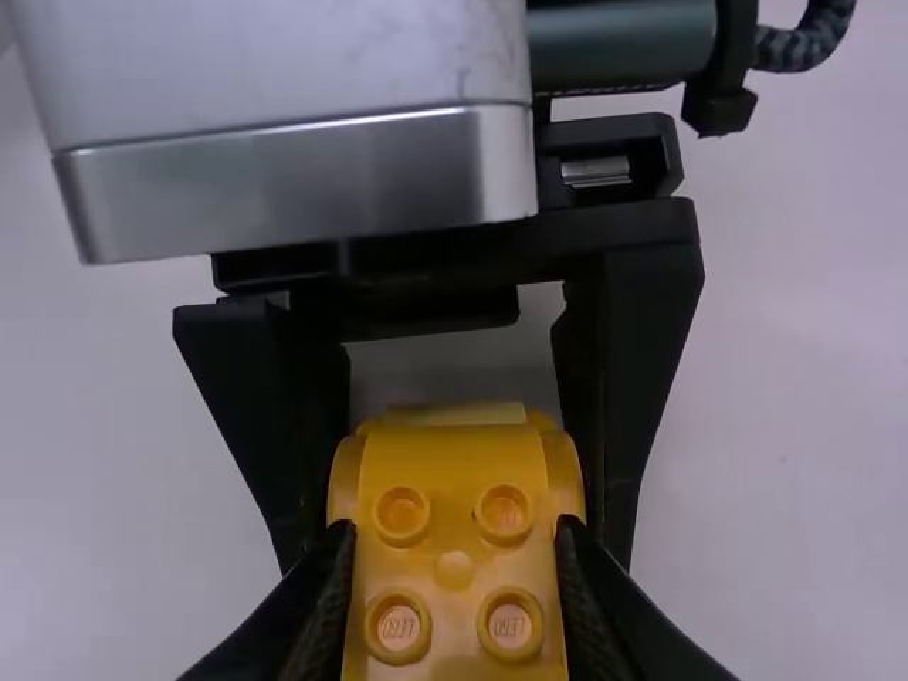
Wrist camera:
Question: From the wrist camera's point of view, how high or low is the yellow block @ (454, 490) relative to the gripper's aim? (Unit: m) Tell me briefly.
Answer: 0.011 m up in the tool frame.

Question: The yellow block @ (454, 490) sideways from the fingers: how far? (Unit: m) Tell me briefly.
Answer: Should be 0.001 m to the left.

